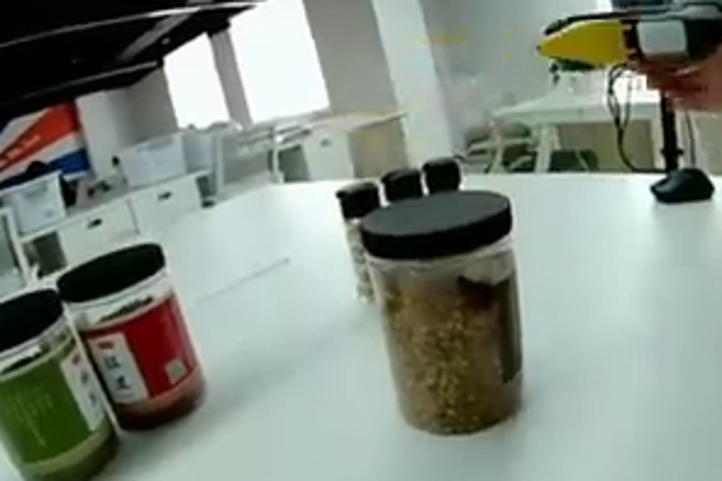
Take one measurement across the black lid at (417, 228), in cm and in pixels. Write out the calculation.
Real size ~ 7.8 cm
Edges: (362, 238), (511, 213)
Apparent size = sqrt((511 - 362)**2 + (238 - 213)**2) = 151 px
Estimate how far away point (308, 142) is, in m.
3.171
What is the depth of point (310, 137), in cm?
317.6
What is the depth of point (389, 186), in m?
0.480
